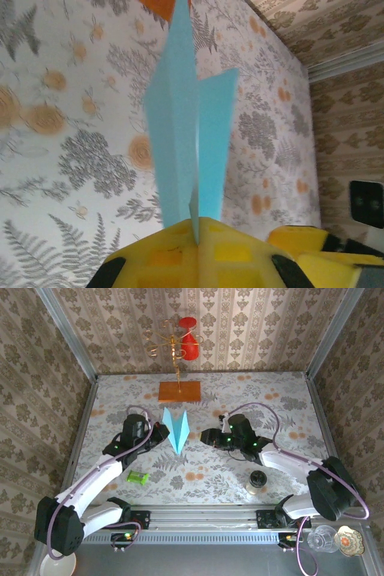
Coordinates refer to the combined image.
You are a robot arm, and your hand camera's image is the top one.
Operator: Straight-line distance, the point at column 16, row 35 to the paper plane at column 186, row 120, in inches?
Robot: 7.5 inches
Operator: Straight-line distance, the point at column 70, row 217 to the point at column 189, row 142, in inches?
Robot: 6.3 inches
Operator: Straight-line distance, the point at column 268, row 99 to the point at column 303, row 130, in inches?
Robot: 8.4 inches
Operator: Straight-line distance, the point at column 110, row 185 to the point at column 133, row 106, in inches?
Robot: 3.7 inches
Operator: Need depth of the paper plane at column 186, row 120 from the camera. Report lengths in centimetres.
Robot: 11.9 centimetres
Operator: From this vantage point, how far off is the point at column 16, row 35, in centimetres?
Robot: 20.2 centimetres
